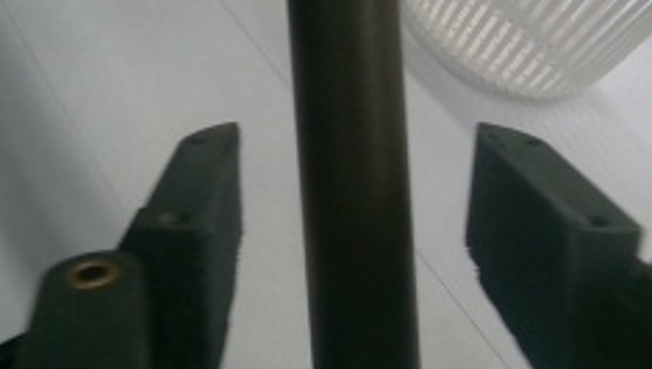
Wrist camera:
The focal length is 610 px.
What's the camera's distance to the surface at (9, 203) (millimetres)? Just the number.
207

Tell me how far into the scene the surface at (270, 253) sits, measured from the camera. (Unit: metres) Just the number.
0.227

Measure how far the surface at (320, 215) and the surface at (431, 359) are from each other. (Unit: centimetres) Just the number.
15.4

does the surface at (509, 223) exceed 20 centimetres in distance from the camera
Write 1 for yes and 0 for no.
0

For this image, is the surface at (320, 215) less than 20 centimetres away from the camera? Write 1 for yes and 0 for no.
1

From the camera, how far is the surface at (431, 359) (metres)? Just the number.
0.224

